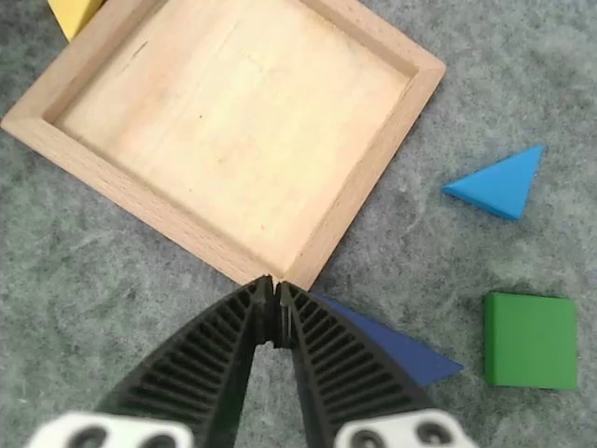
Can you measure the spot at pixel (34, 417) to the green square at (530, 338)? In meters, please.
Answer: 0.180 m
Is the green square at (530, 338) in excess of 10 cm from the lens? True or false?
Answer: True
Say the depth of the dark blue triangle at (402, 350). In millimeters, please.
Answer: 156 mm
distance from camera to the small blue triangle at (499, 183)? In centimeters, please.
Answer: 16.9 cm
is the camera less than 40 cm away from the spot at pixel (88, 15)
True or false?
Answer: True
